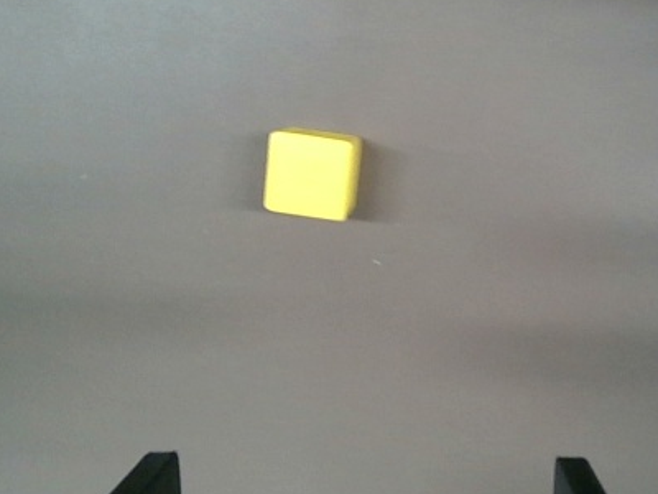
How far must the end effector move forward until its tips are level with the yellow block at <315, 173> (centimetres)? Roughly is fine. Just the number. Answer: 23
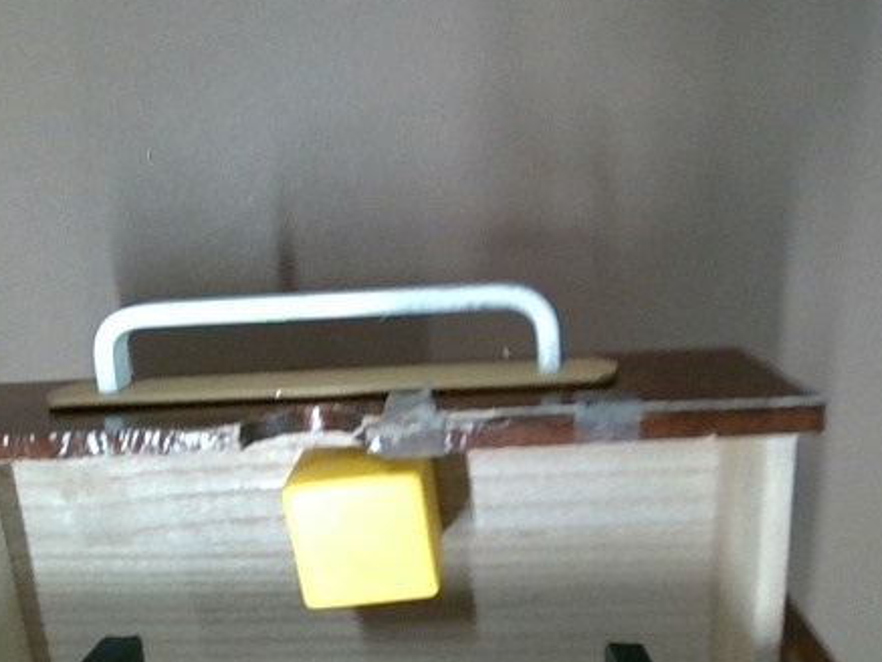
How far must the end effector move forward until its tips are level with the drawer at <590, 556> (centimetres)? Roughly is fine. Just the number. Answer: 16
